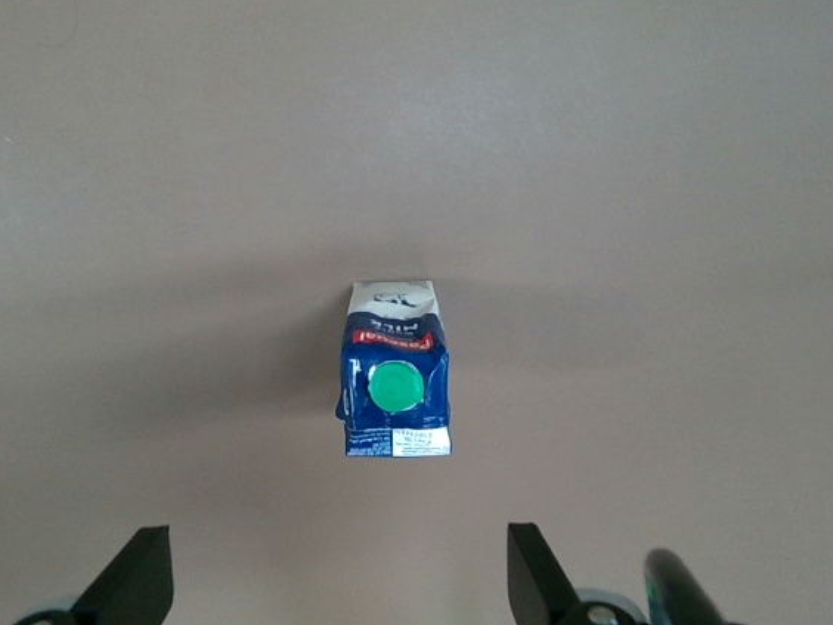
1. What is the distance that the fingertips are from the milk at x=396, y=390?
19.3 centimeters from the fingertips.
